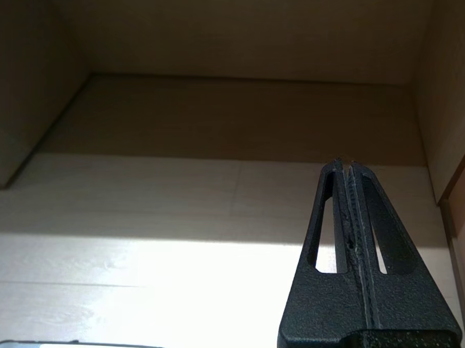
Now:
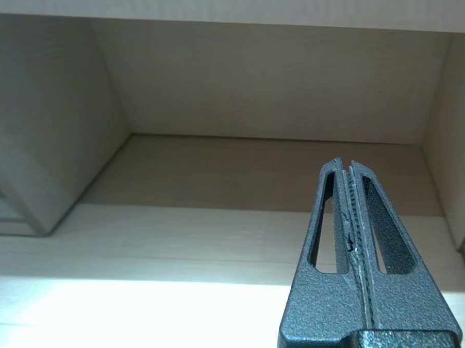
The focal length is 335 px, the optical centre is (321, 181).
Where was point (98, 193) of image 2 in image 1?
[58, 141]
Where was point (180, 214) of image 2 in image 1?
[146, 165]
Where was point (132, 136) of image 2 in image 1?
[92, 76]
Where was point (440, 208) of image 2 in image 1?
[424, 157]
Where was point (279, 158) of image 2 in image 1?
[253, 101]
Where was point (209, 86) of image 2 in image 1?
[170, 18]
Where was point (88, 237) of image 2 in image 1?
[49, 190]
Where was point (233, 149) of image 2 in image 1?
[204, 91]
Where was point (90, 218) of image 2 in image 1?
[50, 169]
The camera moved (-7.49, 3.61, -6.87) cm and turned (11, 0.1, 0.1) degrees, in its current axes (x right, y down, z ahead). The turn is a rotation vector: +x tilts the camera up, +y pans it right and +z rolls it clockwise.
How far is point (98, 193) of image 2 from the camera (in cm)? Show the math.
Match in image 1: (58, 141)
Lens distortion: small
Corrected for the turn = (58, 141) rotated by (-11, -0.1, -0.1) degrees = (58, 206)
Disparity in x = 58 − 98 = -40 px
Pixels from centre = 58 − 321 = -263 px
Depth = (focal length × move right − pixels from centre × move ahead) / disparity = (335 × (-7.49) − (-263) × (-6.87)) / (-40) = (-2509.15 − 1806.81) / (-40) = -4315.96 / (-40) = 107.9 cm
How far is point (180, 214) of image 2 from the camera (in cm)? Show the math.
Match in image 1: (146, 165)
Lens distortion: small
Corrected for the turn = (146, 165) rotated by (-11, -0.1, -0.1) degrees = (144, 230)
Disparity in x = 144 − 180 = -36 px
Pixels from centre = 144 − 321 = -177 px
Depth = (focal length × move right − pixels from centre × move ahead) / disparity = (335 × (-7.49) − (-177) × (-6.87)) / (-36) = (-2509.15 − 1215.99) / (-36) = -3725.14 / (-36) = 103.5 cm
